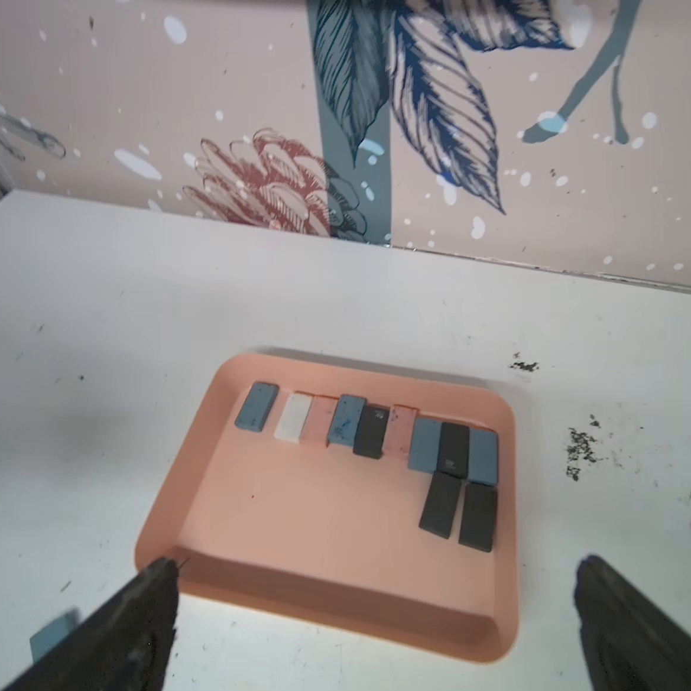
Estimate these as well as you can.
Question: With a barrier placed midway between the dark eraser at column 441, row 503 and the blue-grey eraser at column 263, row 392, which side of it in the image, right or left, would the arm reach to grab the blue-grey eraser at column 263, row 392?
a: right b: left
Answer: b

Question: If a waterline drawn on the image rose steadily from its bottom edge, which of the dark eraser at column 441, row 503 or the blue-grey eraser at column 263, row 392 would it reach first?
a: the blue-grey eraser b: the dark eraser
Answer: b

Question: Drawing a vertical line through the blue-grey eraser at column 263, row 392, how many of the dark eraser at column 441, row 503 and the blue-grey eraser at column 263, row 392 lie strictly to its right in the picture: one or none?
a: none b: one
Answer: b

